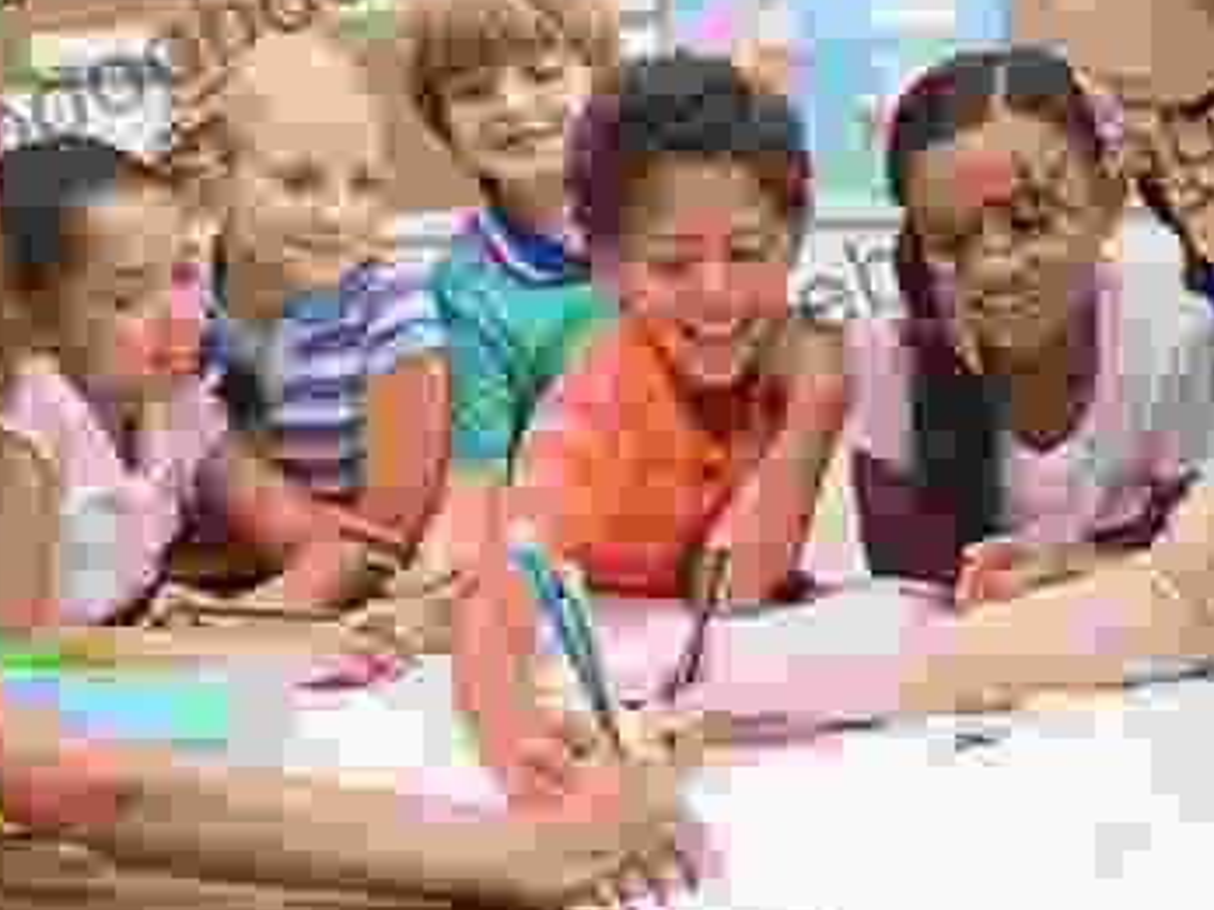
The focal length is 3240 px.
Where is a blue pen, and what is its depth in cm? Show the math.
Location: (565, 628)
Opposite edges: (516, 530), (624, 750)
Apparent size = sqrt((624 - 516)^2 + (750 - 530)^2) = 245 px
True size ≈ 11.3 cm
Distance = focal length * true size / apparent size = 3240 * 11.3 / 245 = 149.4 cm
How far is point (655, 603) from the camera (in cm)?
161.5
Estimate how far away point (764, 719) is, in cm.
149.1
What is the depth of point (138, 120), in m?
1.76
